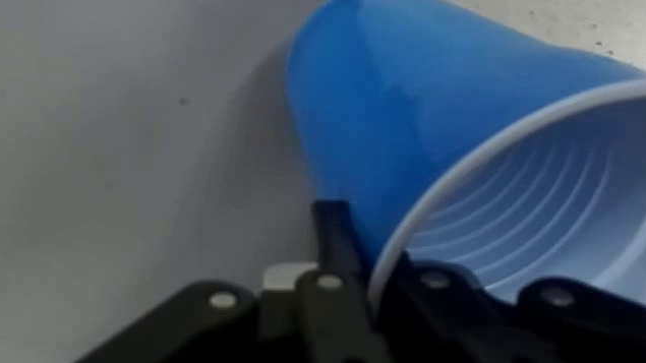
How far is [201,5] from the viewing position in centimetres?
26.4

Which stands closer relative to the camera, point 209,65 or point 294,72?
point 294,72

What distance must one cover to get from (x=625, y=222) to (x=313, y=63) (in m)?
0.087

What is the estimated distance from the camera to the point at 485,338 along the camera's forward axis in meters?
0.110

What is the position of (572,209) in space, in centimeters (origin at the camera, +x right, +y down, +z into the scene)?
(6.1, 0.7, 19.9)

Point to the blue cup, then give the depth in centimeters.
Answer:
(436, 87), 15.3 centimeters

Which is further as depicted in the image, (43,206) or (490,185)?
(43,206)

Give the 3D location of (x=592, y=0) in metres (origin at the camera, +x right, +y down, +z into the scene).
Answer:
(0.097, -0.066, 0.292)

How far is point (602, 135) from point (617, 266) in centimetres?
3.1

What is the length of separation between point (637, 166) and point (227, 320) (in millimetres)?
115

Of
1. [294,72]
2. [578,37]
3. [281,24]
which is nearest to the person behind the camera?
[294,72]

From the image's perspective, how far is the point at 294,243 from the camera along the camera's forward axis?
1.033ft

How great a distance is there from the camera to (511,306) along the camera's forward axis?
0.134 meters

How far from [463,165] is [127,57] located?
0.172 metres

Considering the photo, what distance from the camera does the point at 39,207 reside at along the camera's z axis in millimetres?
292

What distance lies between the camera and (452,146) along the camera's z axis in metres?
0.137

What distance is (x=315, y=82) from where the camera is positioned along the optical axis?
0.660 ft

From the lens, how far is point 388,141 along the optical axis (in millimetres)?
152
